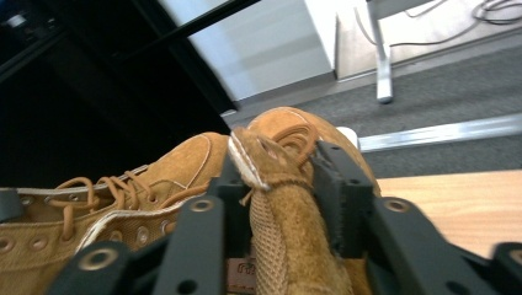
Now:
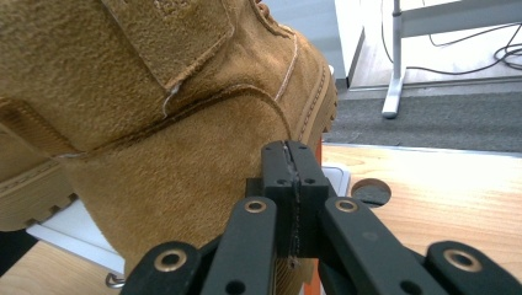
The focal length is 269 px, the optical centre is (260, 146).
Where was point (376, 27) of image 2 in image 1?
[349, 10]
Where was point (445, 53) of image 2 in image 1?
[423, 23]
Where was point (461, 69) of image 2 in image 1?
[444, 36]
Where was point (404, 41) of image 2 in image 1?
[381, 21]
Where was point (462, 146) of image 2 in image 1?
[466, 117]
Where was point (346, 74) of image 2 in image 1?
[332, 66]
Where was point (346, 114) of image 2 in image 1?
[342, 108]
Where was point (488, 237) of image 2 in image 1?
out of view
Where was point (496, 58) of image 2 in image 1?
[476, 17]
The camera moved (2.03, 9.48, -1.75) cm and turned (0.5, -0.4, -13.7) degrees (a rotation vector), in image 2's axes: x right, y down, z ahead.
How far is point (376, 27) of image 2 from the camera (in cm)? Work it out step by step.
Match in image 1: (349, 10)
Lens distortion: small
With the camera's turn undone = (349, 10) rotated by (-0.5, 0.4, 13.7) degrees = (380, 38)
Shift in y = 38 - 27 = 11 px
Pixels from centre = 38 - 146 = -108 px
Depth = (focal length * move down - pixels from centre * move ahead) / shift = (269 * 9.48 - (-108) * (-1.75)) / 11 = (2550.12 - 189) / 11 = 2361.12 / 11 = 214.6 cm
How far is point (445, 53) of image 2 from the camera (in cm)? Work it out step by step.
Match in image 1: (423, 23)
Lens distortion: small
With the camera's turn undone = (423, 23) rotated by (-0.5, 0.4, 13.7) degrees = (449, 68)
Shift in y = 68 - 53 = 15 px
Pixels from centre = 68 - 146 = -78 px
Depth = (focal length * move down - pixels from centre * move ahead) / shift = (269 * 9.48 - (-78) * (-1.75)) / 15 = (2550.12 - 136.5) / 15 = 2413.62 / 15 = 160.9 cm
